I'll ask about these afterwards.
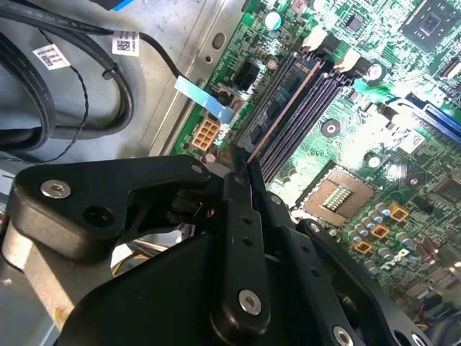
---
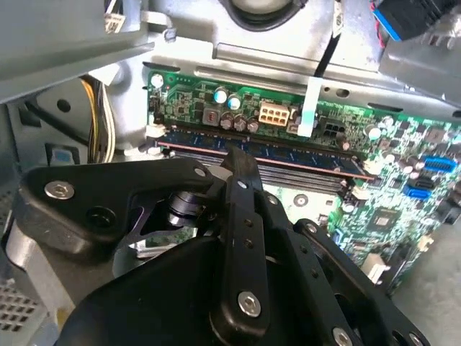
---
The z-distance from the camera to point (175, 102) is 19.4 centimeters.
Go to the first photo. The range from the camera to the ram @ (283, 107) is 16.6 centimeters.
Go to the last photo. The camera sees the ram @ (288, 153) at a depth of 18.6 centimeters.
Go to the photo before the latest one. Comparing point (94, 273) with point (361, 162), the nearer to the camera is point (94, 273).
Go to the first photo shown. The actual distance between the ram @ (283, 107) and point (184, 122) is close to 6.3 centimeters.
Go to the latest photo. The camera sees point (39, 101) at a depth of 20.7 centimeters.
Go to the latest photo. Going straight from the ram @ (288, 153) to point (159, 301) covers 14.2 centimeters.
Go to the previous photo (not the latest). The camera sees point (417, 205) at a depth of 20.6 centimeters.
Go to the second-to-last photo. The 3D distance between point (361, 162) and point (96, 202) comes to 17.0 centimeters.
